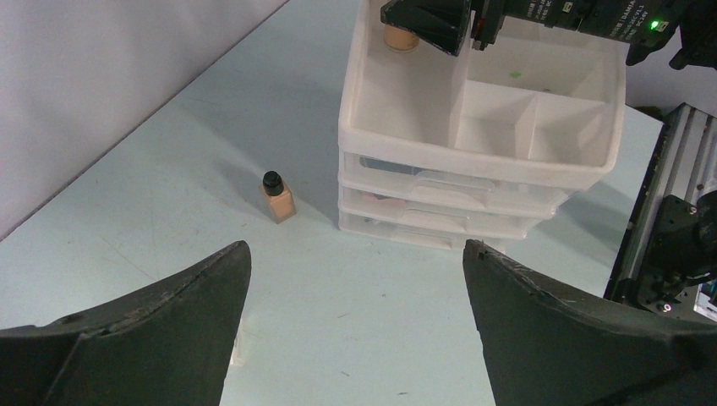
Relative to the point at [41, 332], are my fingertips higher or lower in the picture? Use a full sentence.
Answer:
In the picture, the fingertips appear higher than the point at [41, 332].
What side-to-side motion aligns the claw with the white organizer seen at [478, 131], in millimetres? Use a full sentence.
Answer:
Taken left-right from the claw, the white organizer seen at [478, 131] is located 112 millimeters to the right.
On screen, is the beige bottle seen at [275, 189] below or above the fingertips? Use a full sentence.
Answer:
In the 2D image, the beige bottle seen at [275, 189] is above the fingertips.
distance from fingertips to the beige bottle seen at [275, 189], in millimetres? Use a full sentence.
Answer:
From the end effector fingertips to the beige bottle seen at [275, 189] it is 308 millimeters.
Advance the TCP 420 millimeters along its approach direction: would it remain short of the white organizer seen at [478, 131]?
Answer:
No.
